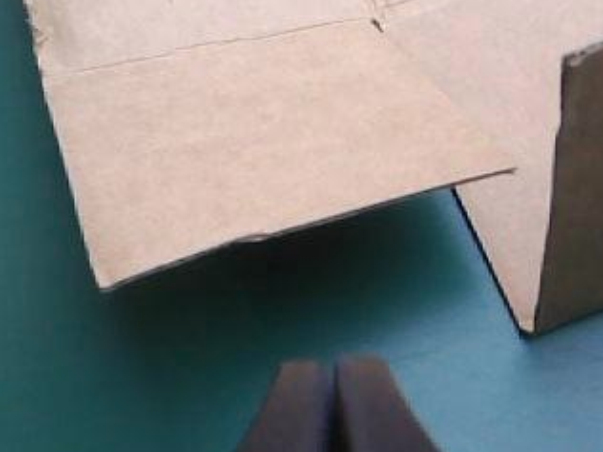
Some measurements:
Question: Order pixel <157, 197> and pixel <302, 246> by distance to the camera: which is closest?
Answer: pixel <157, 197>

Question: Order pixel <182, 14> and pixel <249, 109> by distance to the camera: which is closest?
Answer: pixel <249, 109>

Question: Can you measure pixel <157, 197> to pixel <182, 14>?
Answer: roughly 9.0 cm

Question: Find the real distance, not the image one, between pixel <512, 283> and pixel <350, 100>.
Answer: roughly 6.3 cm

Question: i need the depth for pixel <350, 100>
Answer: roughly 24.3 cm

Question: camera to pixel <512, 283> distance pls
Answer: roughly 24.3 cm

Question: Find the depth of pixel <582, 445>.
Answer: roughly 22.6 cm

